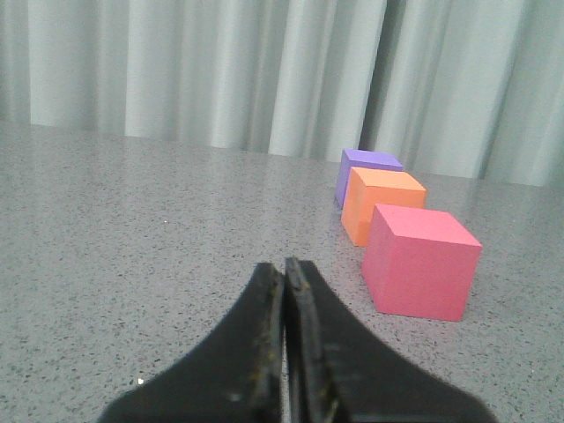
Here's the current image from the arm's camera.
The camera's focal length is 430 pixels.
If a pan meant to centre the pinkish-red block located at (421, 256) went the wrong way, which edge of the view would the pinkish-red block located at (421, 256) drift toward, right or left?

right

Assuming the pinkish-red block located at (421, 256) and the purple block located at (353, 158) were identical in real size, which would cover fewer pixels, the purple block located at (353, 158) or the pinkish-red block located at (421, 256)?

the purple block

